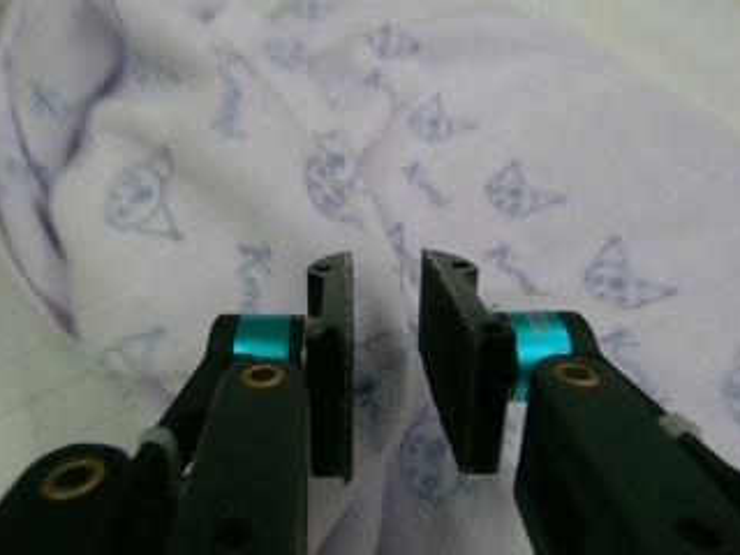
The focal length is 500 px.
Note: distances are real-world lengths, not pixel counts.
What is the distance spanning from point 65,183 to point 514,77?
0.658 ft

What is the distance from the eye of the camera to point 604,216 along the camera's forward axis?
0.652 feet

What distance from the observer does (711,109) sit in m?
0.23

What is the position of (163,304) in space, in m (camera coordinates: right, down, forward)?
(-0.053, 0.007, 0.126)

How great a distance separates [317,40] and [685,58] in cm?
17.7

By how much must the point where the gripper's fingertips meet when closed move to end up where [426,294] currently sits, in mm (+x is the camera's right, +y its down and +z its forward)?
(11, -3, -5)

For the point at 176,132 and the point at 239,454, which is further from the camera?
the point at 176,132

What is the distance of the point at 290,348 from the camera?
8.0 centimetres

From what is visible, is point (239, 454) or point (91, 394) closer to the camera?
point (239, 454)

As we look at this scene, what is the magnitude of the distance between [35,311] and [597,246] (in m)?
0.21

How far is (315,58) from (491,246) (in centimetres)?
12.6

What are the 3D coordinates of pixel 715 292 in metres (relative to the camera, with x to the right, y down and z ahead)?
(0.119, 0.005, 0.181)

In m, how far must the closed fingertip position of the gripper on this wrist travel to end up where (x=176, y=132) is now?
0.09

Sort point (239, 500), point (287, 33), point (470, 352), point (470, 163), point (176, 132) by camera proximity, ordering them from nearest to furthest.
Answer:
point (239, 500) < point (470, 352) < point (176, 132) < point (470, 163) < point (287, 33)

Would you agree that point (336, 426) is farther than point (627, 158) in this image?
No

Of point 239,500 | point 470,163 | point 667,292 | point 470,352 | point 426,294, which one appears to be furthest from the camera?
point 470,163

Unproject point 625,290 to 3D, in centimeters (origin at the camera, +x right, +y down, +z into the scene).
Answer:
(8.9, 0.4, 18.1)

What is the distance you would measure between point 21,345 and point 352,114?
6.25 inches

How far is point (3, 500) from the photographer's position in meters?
0.05

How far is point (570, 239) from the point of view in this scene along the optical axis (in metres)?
0.19

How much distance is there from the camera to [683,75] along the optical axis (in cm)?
24.5

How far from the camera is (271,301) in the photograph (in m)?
0.13

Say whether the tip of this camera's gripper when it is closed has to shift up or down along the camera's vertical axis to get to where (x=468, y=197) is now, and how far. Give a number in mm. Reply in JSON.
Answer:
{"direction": "up", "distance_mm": 38}

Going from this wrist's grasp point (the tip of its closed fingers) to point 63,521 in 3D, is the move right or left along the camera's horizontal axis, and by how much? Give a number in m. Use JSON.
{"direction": "left", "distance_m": 0.031}

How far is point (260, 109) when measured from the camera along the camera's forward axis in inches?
5.95

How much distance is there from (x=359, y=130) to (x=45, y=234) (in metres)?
0.13

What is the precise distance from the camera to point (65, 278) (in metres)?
0.14
